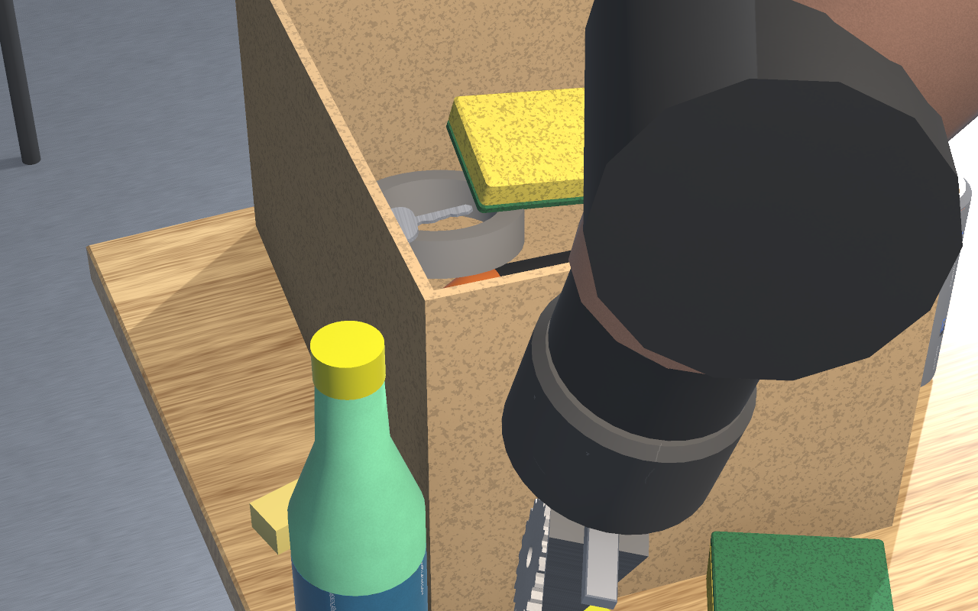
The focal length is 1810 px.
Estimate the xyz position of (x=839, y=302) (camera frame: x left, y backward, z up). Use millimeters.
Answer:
(-99, -512, 1)

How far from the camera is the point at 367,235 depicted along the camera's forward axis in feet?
2.82

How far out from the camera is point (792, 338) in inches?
20.51

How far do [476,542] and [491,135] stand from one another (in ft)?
0.95

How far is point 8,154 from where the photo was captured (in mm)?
2760

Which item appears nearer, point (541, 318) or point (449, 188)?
point (541, 318)

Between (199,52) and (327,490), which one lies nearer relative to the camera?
(327,490)

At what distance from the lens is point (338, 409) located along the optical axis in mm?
736

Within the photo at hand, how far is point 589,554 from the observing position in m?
0.63

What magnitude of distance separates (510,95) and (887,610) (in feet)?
1.29

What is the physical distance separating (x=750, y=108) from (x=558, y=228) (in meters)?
0.71

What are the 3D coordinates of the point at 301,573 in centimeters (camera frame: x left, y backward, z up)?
(8.2, -79.0, -11.7)

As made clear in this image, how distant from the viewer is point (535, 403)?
619mm

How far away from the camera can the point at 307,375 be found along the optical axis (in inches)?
42.22

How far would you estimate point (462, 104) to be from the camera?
1.08 meters

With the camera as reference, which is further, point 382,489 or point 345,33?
point 345,33
